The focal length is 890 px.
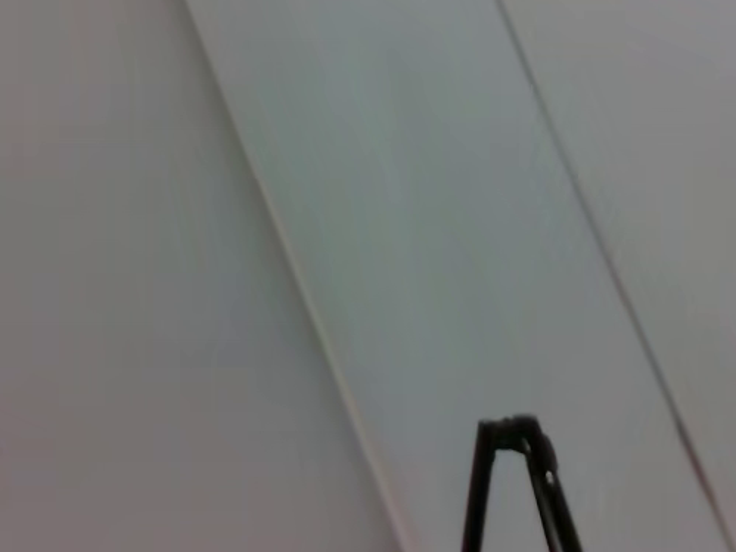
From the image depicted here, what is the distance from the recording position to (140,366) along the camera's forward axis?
75.3 centimetres

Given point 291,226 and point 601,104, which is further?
point 291,226

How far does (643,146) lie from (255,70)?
1.328 ft

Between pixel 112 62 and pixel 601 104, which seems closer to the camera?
pixel 601 104

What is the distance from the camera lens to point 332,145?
0.733m

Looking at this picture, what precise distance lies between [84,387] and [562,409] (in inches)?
15.05

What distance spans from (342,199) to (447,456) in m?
0.228

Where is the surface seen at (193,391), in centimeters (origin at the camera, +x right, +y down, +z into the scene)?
(-15.0, 10.0, 77.2)

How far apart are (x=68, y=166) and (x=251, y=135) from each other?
168 mm

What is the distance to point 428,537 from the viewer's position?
0.805 metres

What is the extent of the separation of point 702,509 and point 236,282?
43.0 cm

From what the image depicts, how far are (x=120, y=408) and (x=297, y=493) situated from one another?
17.5 cm

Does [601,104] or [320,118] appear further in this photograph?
[320,118]

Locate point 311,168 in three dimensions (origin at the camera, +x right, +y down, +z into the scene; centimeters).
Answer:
(-4.9, -9.3, 77.0)

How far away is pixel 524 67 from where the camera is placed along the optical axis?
1.848 feet

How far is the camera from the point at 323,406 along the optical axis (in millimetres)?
822

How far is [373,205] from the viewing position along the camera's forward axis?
0.709 meters

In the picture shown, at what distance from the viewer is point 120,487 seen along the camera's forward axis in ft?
2.413

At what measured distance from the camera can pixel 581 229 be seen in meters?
0.556

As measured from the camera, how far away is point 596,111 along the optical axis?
52.5cm

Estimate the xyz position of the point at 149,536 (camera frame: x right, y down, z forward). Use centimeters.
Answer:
(-17.9, 21.4, 74.2)
